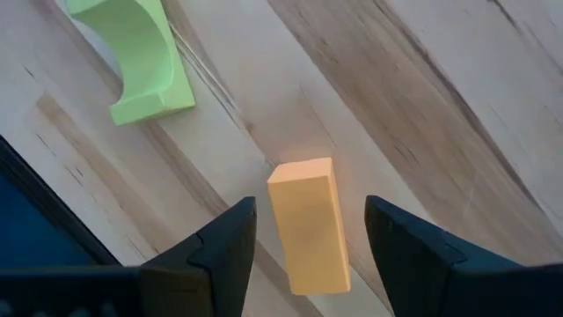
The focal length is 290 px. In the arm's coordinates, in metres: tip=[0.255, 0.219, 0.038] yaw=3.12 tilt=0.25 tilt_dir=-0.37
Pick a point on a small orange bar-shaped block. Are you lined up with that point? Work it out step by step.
Small orange bar-shaped block: pixel (307, 224)
Spot straight below the gripper: (320, 192)
Offset right in the image: about -0.006 m
Offset up in the image: about -0.016 m
Image right, in the arm's axes = (cos(yaw), sin(yaw)) = (cos(3.12), sin(3.12)) = (-1.000, 0.022)
Image up, in the arm's axes = (-sin(yaw), cos(yaw)) = (-0.022, -1.000)
Move = offset right * image right + offset up * image up = -0.006 * (-1.000, 0.022) + (-0.016) * (-0.022, -1.000) = (0.006, 0.016) m
Target = tip + move = (0.255, 0.219) + (0.006, 0.016) = (0.261, 0.235) m
Length of the move = sqrt(0.006^2 + 0.016^2) = 0.017 m
Lined up (within 0.02 m)? 0.017 < 0.02, so yes
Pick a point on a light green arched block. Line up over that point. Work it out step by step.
Light green arched block: pixel (139, 55)
Spot straight below the gripper: (320, 192)
Offset right in the image: about -0.087 m
Offset up in the image: about 0.058 m
Image right, in the arm's axes = (cos(yaw), sin(yaw)) = (cos(3.12), sin(3.12)) = (-1.000, 0.022)
Image up, in the arm's axes = (-sin(yaw), cos(yaw)) = (-0.022, -1.000)
Move = offset right * image right + offset up * image up = -0.087 * (-1.000, 0.022) + 0.058 * (-0.022, -1.000) = (0.086, -0.060) m
Target = tip + move = (0.255, 0.219) + (0.086, -0.060) = (0.341, 0.159) m
Length of the move = sqrt(0.086^2 + (-0.060)^2) = 0.105 m
Lined up before the move (within 0.02 m)? 0.105 >= 0.02, so no
